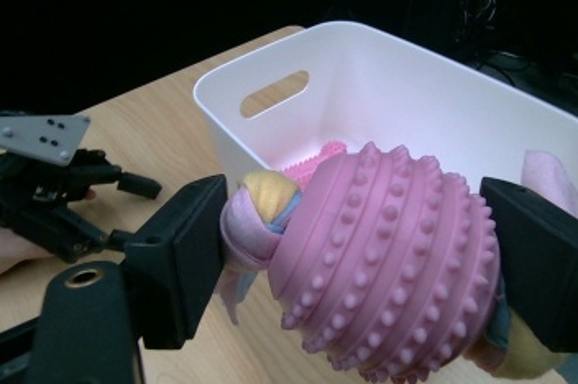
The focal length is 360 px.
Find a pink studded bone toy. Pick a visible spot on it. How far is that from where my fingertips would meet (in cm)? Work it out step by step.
Where the fingertips would meet: at (351, 207), depth ≈ 11.2 cm
Pink studded bone toy: at (373, 245), depth ≈ 6.9 cm
Ahead = object depth - fingertip depth = 6.9 - 11.2 = -4.3 cm
Right of the fingertips ≈ 0.1 cm
Down from the fingertips ≈ 0.5 cm
Distance = √(ahead² + right² + down²) = √((-4.3)² + 0.1² + 0.5²) = 4.3 cm
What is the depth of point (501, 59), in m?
1.805
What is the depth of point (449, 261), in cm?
6.9
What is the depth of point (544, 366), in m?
0.076
